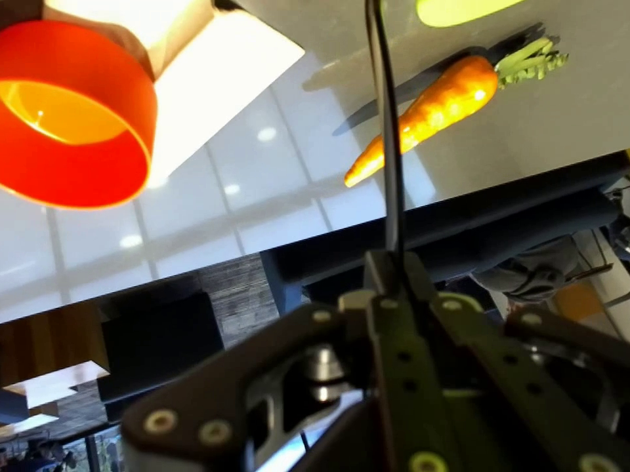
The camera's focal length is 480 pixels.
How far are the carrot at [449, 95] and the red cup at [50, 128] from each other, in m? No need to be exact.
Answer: 0.27 m
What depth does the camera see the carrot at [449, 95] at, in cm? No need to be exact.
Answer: 36 cm
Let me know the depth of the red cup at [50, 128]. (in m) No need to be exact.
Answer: 0.27 m
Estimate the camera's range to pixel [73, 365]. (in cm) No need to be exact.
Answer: 219 cm
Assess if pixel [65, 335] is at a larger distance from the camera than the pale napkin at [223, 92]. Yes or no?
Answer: yes
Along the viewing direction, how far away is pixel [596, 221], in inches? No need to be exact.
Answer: 87 in
